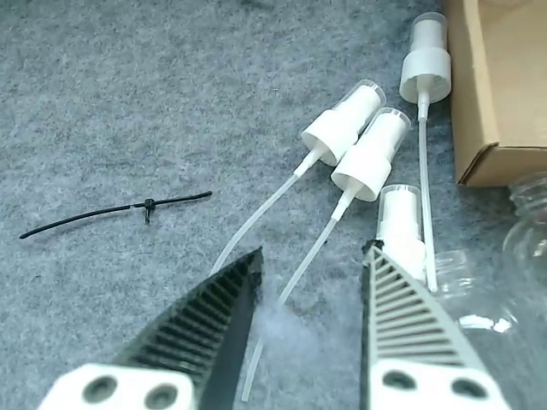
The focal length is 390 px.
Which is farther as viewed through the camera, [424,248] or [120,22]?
[120,22]

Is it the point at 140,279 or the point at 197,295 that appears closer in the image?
the point at 197,295

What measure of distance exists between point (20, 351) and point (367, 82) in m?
0.22

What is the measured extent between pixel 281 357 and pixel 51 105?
20.8cm

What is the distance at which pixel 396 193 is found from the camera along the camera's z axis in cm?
16.9

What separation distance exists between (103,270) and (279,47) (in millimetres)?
157

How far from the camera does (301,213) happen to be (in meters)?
0.19

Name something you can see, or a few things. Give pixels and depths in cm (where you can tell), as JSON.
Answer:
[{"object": "black cable tie", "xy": [149, 203]}, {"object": "box", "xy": [505, 84], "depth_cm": 18.7}]

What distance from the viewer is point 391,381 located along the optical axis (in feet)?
0.25

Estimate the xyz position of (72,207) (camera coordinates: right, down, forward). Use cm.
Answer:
(-11.3, 0.2, 21.9)

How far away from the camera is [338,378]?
0.539 feet

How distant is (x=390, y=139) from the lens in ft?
0.58

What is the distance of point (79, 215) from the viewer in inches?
8.37

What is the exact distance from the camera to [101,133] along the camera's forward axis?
230mm

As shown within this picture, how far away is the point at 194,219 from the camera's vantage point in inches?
7.90

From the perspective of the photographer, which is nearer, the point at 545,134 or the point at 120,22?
the point at 545,134

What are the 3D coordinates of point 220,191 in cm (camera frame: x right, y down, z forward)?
(-2.7, -0.7, 20.2)

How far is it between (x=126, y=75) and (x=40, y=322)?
14.9 cm
